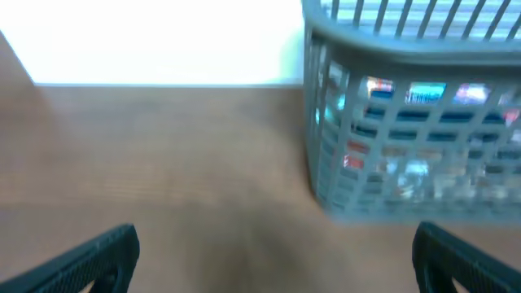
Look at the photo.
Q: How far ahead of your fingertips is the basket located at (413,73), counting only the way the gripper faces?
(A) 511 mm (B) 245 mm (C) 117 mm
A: C
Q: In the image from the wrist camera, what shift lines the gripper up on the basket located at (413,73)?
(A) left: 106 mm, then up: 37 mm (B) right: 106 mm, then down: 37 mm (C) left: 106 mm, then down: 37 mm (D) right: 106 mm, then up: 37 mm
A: D
